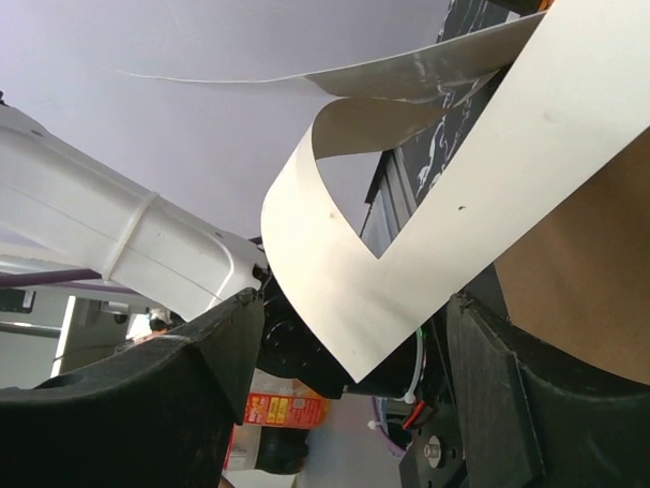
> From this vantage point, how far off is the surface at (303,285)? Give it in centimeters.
about 17 centimeters
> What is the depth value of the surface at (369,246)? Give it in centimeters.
about 60 centimeters
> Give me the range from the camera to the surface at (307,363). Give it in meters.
about 0.31 meters
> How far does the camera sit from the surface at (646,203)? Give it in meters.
about 0.17 meters
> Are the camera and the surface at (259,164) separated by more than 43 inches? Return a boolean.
false
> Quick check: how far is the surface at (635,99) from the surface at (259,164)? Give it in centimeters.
about 52 centimeters
